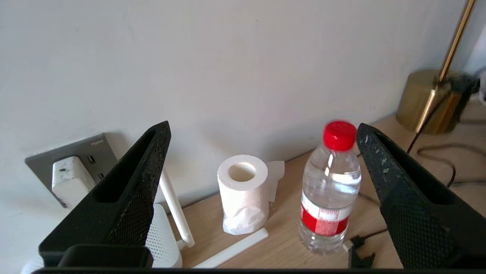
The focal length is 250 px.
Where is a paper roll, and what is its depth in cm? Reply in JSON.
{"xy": [245, 181], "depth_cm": 35.7}
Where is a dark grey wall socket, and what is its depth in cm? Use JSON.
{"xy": [92, 148], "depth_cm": 33.2}
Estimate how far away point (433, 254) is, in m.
0.07
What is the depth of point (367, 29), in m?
0.47
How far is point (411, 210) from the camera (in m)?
0.08
